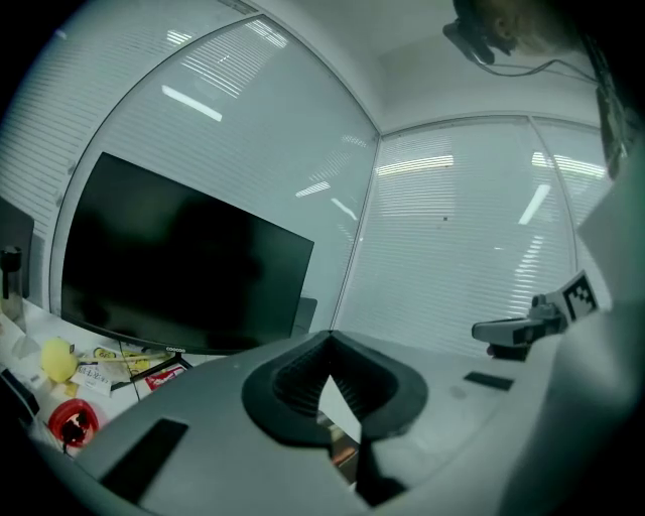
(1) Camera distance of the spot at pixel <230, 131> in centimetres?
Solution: 38.3 centimeters
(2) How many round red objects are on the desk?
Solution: Just one
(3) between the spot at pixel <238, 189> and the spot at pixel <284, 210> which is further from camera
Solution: the spot at pixel <284, 210>
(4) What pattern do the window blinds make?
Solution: Thin horizontal stripes
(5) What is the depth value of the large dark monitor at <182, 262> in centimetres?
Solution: 24.6 centimeters
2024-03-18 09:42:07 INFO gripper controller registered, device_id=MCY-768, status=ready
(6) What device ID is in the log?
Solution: MCY-768
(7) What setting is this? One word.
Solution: Office
